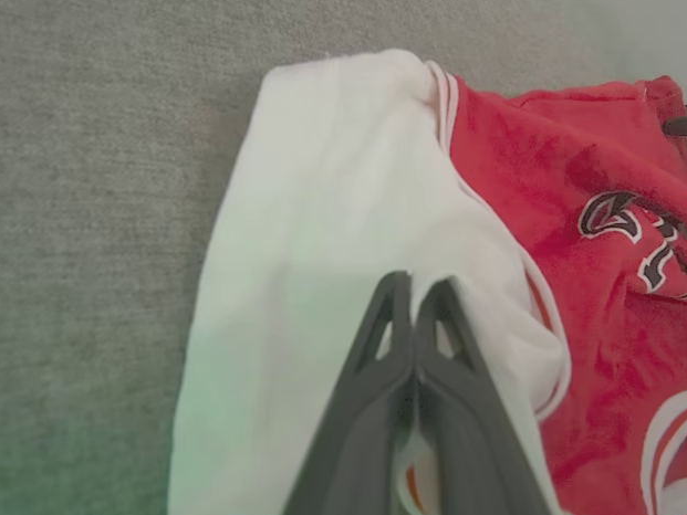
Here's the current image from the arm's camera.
[request] The spot at (169, 157): less than 10 cm from camera? (yes/no)
[reply] no
[request] What depth does the camera see the spot at (53, 95) at? I need it in centimeters. Round it.
[reply] 12 cm
[request] What distance separates the spot at (270, 72) from the camera? I need it in centimeters. Round it.
[reply] 15 cm
[request] For this image, is the spot at (558, 220) less than 10 cm away from the camera? (yes/no)
[reply] no
[request] Estimate the distance from the camera to the spot at (56, 38). I need it in centimeters. Round it.
[reply] 12 cm
[request] If you stretched a string from the spot at (270, 72) straight to the spot at (184, 179), how long would it be? I need it in centimeters. Round it.
[reply] 4 cm
